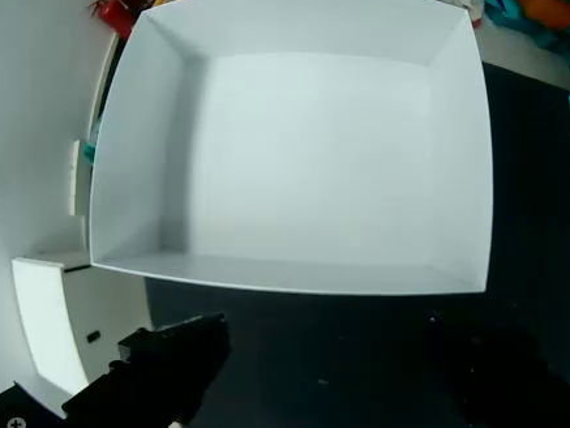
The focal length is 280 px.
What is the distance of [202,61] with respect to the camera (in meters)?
0.369

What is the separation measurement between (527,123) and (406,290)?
37.4 centimetres

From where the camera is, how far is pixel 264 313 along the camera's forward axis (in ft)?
1.148

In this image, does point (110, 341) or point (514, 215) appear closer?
point (514, 215)

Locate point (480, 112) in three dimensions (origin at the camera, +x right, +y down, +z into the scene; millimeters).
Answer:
(174, -96, 192)

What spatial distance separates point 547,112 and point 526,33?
4.684 feet

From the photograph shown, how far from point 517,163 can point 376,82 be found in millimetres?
250

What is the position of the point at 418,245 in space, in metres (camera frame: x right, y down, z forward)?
(0.171, 0.041, 0.325)

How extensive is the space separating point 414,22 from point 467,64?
0.083 m

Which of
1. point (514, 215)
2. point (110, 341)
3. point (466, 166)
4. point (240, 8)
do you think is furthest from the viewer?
point (110, 341)

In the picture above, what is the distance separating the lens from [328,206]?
341mm

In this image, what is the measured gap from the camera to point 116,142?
0.260 meters

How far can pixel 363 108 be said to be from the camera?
336mm

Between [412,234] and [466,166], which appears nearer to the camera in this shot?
[466,166]

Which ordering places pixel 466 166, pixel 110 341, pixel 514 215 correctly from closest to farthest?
1. pixel 466 166
2. pixel 514 215
3. pixel 110 341

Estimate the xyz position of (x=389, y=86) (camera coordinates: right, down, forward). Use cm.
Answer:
(13.8, -17.7, 33.2)

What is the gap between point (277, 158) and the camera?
1.148 ft

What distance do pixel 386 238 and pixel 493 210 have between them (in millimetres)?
170

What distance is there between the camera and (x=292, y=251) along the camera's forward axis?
1.135ft

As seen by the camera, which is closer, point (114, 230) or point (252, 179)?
point (114, 230)

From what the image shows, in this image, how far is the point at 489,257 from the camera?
30.9 centimetres

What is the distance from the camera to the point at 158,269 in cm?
23.9

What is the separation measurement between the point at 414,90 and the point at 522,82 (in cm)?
22.9
